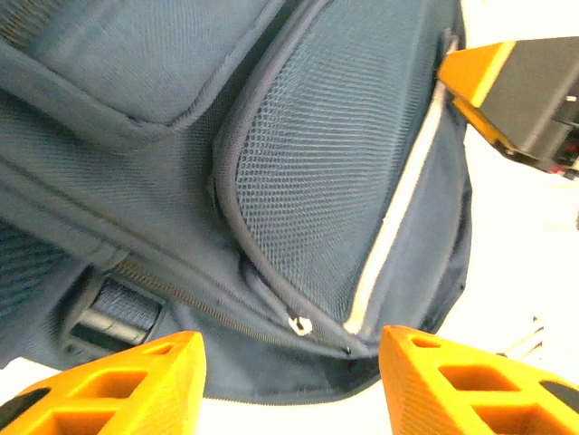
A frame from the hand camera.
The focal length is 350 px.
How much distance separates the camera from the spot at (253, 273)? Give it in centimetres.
12.8 cm
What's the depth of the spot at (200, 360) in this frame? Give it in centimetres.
9.1 cm
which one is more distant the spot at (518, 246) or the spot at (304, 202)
the spot at (518, 246)
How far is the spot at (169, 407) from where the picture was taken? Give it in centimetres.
7.0 cm
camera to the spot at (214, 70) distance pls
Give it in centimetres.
10.9 cm
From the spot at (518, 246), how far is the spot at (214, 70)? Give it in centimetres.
57.3 cm
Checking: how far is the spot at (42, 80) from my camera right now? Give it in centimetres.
8.3 cm
